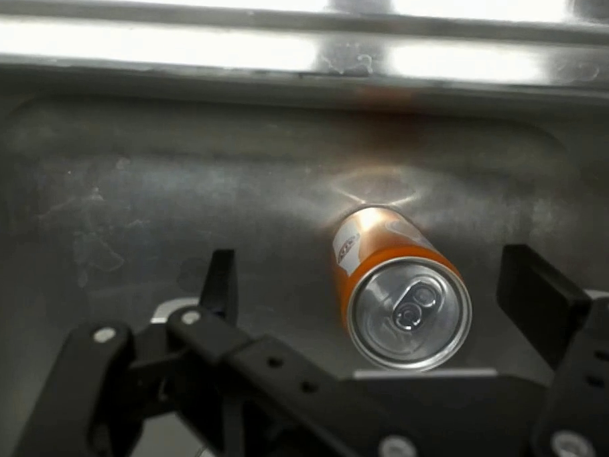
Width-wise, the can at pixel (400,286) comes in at 5.5 centimeters.
